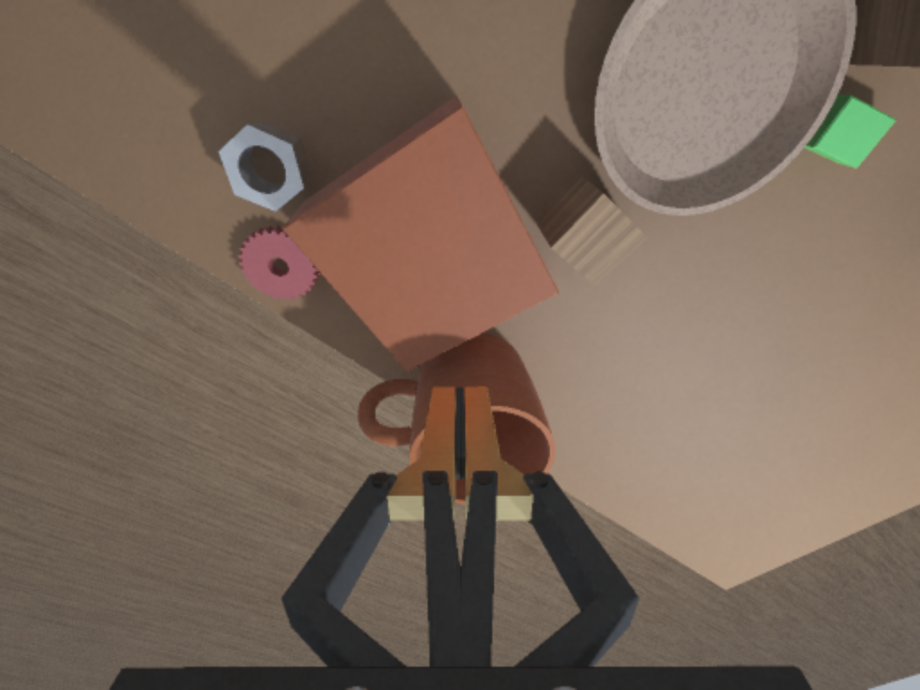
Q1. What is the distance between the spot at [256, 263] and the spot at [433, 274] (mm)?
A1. 101 millimeters

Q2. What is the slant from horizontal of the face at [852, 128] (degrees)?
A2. 0 degrees

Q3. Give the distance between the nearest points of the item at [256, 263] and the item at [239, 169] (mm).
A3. 14 millimeters

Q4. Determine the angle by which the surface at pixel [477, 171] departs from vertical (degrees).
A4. 90 degrees

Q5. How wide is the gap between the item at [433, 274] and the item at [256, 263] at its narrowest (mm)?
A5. 13 millimeters

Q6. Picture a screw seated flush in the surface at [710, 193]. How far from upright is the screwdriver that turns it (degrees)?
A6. 53 degrees

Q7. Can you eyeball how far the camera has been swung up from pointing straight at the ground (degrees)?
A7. 35 degrees

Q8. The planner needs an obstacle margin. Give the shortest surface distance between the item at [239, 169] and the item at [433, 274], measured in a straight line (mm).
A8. 5 millimeters

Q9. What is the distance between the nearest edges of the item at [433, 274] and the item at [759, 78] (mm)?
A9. 44 millimeters

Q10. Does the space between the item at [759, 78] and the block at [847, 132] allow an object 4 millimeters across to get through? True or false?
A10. true

